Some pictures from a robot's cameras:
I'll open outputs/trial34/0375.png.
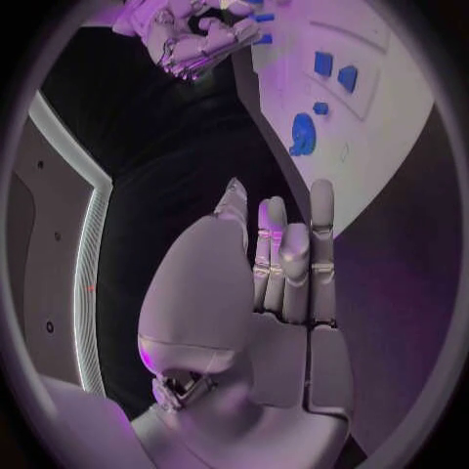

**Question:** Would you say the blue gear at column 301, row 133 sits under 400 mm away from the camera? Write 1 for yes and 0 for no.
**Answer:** 1

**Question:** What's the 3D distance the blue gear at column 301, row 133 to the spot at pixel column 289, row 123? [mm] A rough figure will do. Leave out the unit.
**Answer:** 65

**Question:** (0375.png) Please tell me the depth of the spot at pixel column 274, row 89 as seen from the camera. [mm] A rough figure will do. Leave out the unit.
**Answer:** 210

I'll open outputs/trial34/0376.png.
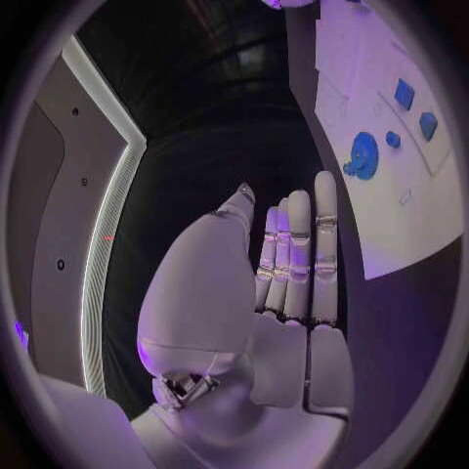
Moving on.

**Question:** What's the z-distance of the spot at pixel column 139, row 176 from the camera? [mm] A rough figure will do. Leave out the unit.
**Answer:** 1166

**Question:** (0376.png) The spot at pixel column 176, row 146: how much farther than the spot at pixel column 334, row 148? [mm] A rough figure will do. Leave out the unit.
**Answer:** 811

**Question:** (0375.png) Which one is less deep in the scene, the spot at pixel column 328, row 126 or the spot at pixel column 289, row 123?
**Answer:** spot at pixel column 328, row 126

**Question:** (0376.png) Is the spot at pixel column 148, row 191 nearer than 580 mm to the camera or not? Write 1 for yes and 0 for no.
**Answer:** 0

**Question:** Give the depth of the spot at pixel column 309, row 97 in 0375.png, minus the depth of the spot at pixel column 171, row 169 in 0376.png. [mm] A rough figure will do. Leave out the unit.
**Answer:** -810

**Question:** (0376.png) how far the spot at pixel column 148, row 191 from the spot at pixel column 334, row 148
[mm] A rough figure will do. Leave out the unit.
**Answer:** 1254

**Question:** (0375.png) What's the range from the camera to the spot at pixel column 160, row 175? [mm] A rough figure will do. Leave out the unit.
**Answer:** 898

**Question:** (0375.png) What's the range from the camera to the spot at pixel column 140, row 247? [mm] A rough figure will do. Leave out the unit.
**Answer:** 763

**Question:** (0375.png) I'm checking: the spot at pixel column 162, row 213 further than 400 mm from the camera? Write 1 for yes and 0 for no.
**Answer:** 1

